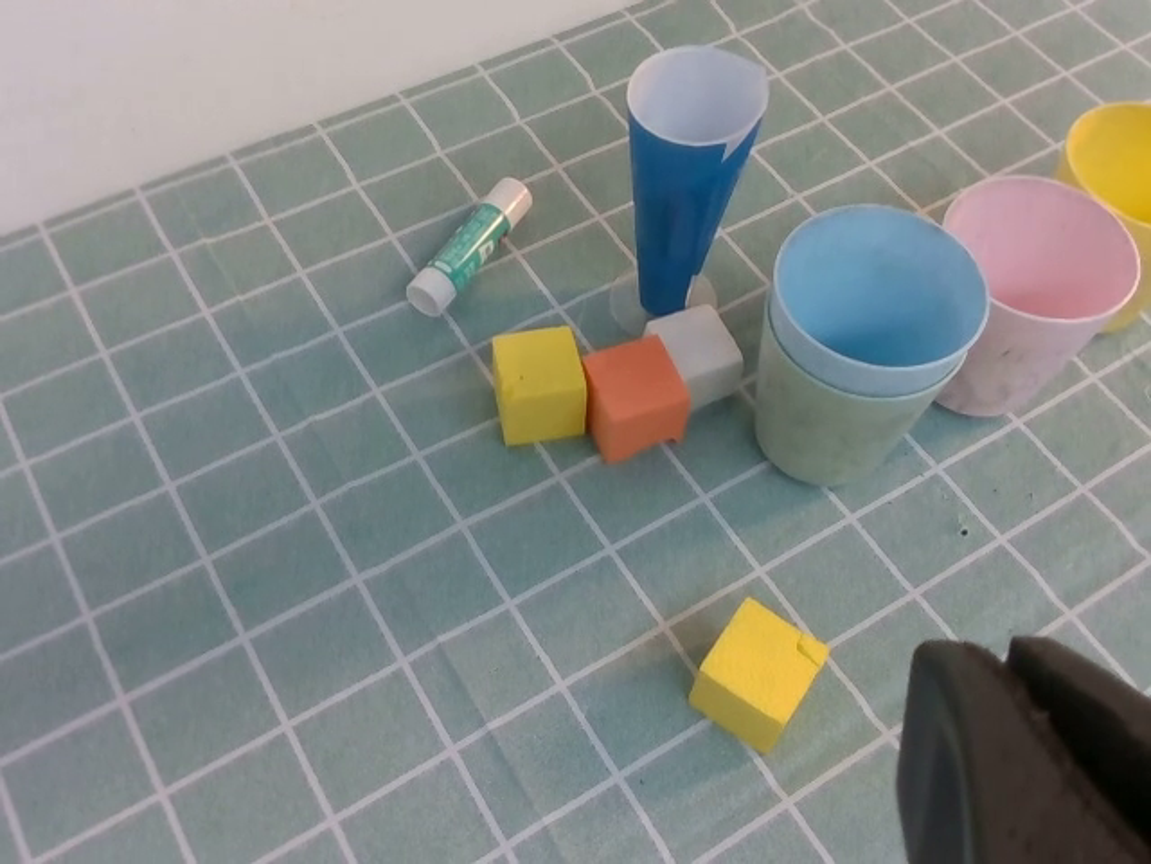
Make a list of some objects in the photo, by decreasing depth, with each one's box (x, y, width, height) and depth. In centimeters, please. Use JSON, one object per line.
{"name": "yellow cup", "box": [1056, 103, 95, 228], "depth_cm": 52.0}
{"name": "glue stick", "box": [406, 178, 126, 139], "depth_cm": 50.4}
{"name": "white cube", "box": [644, 306, 99, 104], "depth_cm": 47.3}
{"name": "pink cup", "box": [937, 176, 203, 240], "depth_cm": 46.3}
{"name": "yellow cube", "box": [493, 326, 93, 120], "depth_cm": 44.9}
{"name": "orange cube", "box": [583, 335, 108, 128], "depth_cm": 44.6}
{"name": "blue tapered cup", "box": [628, 47, 140, 270], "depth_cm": 44.5}
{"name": "light blue cup", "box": [770, 205, 219, 193], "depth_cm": 44.3}
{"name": "pale green cup", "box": [755, 308, 200, 178], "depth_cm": 42.8}
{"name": "yellow cube", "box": [689, 598, 140, 154], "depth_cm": 38.7}

